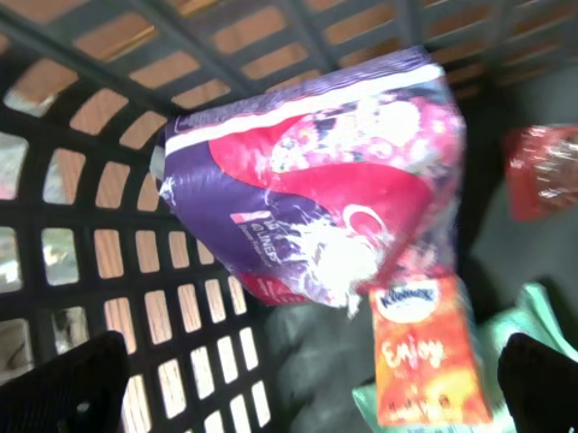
Is it the case that the spot at pixel (x=205, y=387) is closer to the camera than the spot at pixel (x=216, y=161)? no
the spot at pixel (x=296, y=43) or the spot at pixel (x=546, y=338) nearer to camera the spot at pixel (x=296, y=43)
What depth does the camera see the spot at pixel (x=365, y=249) at? I need it in inches. 6.7 inches
